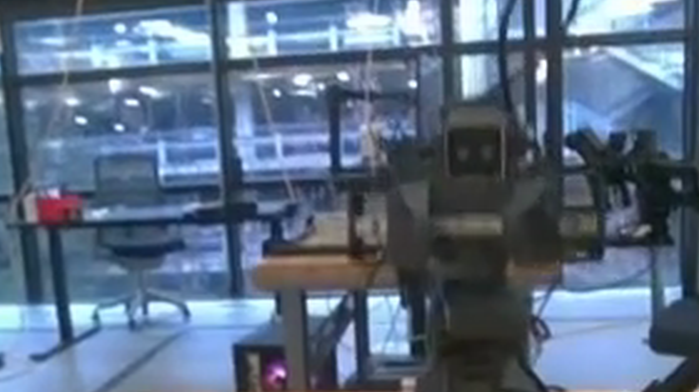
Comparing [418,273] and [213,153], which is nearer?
[418,273]

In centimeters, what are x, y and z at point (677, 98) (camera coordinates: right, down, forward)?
(169.2, -49.3, 427.1)

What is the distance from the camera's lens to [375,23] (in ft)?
14.778

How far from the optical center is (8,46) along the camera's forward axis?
4.795 metres

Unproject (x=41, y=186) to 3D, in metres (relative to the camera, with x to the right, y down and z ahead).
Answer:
(-1.842, -0.053, 4.845)

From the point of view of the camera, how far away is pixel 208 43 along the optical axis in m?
4.642

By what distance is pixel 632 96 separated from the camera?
171.03 inches

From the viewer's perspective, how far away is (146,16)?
15.348ft

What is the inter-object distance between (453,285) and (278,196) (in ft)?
12.906

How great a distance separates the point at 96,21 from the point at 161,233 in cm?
125.3

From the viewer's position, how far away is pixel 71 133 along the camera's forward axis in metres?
4.812

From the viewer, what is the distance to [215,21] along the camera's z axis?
4624 millimetres

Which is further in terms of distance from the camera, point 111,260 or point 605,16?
point 111,260

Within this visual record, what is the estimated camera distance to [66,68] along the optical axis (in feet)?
15.636

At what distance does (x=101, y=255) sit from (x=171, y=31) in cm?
140.0

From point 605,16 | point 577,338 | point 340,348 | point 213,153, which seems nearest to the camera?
point 340,348

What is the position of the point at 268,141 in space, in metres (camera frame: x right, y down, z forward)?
(-0.458, -0.297, 4.616)

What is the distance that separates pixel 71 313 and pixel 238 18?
2.071m

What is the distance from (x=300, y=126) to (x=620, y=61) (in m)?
1.728

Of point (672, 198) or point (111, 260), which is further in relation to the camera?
point (111, 260)

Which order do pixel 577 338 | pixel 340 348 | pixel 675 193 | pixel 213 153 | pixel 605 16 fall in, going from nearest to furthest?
pixel 675 193
pixel 340 348
pixel 577 338
pixel 605 16
pixel 213 153

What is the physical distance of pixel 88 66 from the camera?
4.747m

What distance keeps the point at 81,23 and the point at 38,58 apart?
331 millimetres
